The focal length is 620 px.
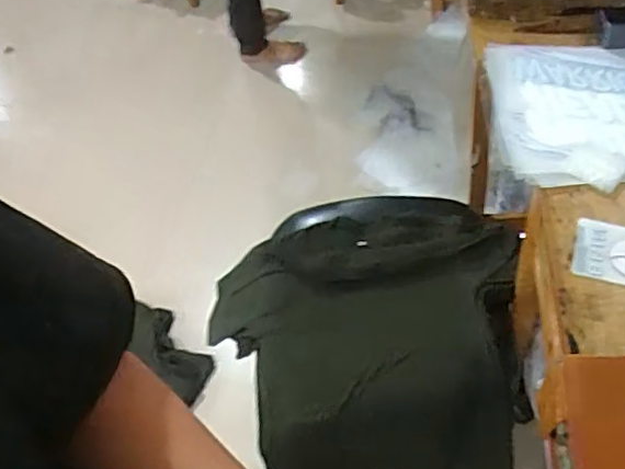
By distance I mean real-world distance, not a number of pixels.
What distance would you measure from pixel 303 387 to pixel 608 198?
2.049 feet

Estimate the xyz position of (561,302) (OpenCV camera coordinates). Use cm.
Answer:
(28.5, 7.9, 67.8)

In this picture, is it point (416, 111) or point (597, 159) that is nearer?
point (597, 159)

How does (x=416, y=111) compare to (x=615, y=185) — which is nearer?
(x=615, y=185)

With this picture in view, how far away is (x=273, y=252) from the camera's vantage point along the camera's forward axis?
3.985 feet

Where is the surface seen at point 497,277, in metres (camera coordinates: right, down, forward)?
(0.327, 0.077, 1.064)

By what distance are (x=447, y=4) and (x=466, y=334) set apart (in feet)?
5.403

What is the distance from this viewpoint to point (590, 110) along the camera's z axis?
33.73 inches

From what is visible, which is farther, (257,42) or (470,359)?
(257,42)

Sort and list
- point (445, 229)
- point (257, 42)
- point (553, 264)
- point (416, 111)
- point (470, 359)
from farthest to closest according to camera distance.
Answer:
point (257, 42) → point (416, 111) → point (445, 229) → point (470, 359) → point (553, 264)

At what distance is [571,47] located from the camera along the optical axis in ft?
3.105

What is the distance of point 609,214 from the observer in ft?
2.456

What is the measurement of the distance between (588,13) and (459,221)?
1.489 feet

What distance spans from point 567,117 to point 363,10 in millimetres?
2089

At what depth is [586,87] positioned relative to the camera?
0.896 metres

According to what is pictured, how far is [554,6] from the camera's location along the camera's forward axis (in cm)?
104.7

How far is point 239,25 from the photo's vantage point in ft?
8.325

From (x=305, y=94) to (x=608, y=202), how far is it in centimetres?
177.2

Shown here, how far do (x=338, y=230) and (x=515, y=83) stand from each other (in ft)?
1.402

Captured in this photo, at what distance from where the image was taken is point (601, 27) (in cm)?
97.8

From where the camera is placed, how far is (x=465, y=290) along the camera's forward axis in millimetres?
1067

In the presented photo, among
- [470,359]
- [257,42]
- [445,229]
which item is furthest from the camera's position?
[257,42]
